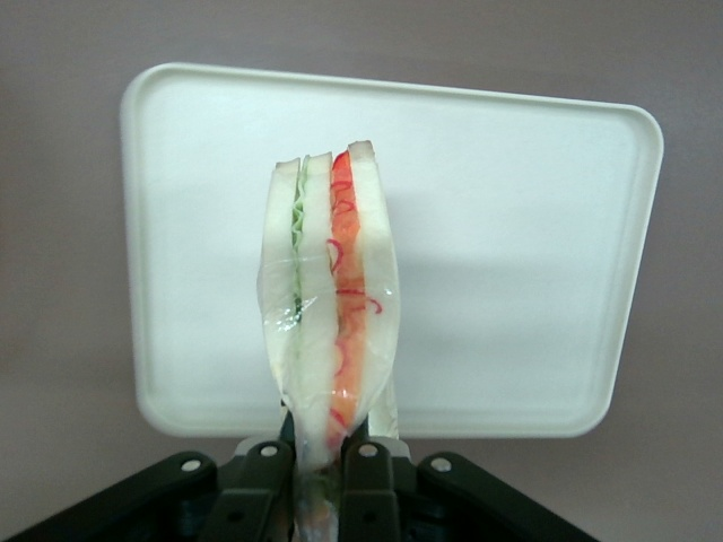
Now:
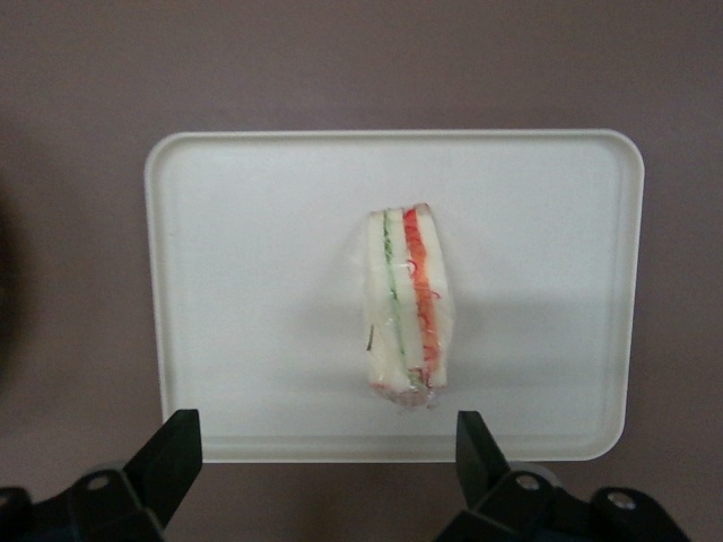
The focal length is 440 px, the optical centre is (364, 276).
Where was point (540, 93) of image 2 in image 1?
[568, 57]
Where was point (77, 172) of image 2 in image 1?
[38, 98]
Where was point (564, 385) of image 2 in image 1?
[557, 362]
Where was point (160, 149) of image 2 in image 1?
[144, 80]
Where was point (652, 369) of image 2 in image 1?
[640, 350]
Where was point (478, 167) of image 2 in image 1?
[496, 133]
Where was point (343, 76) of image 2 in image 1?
[360, 15]
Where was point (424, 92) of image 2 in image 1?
[446, 43]
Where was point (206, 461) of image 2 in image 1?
[184, 429]
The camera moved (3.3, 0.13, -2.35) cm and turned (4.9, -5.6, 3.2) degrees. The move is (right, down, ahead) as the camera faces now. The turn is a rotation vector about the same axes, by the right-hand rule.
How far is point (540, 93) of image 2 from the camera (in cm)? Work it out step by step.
Same point in image 1: (568, 57)
Lens distortion: small
Without the rotation = (568, 57) rotated by (-4.9, 5.6, -3.2) degrees = (601, 81)
Shift in x = 601 − 540 = 61 px
Pixels from centre = 601 − 364 = 237 px
Depth = (focal length × move right − pixels from centre × move ahead) / shift = (440 × 3.3 − 237 × (-2.35)) / 61 = (1452 − (-556.95)) / 61 = 2008.95 / 61 = 32.9 cm
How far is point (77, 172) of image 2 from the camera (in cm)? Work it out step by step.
Same point in image 1: (38, 98)
Lens distortion: small
Without the rotation = (38, 98) rotated by (-4.9, 5.6, -3.2) degrees = (101, 166)
Shift in x = 101 − 77 = 24 px
Pixels from centre = 101 − 364 = -263 px
Depth = (focal length × move right − pixels from centre × move ahead) / shift = (440 × 3.3 − (-263) × (-2.35)) / 24 = (1452 − 618.05) / 24 = 833.95 / 24 = 34.7 cm
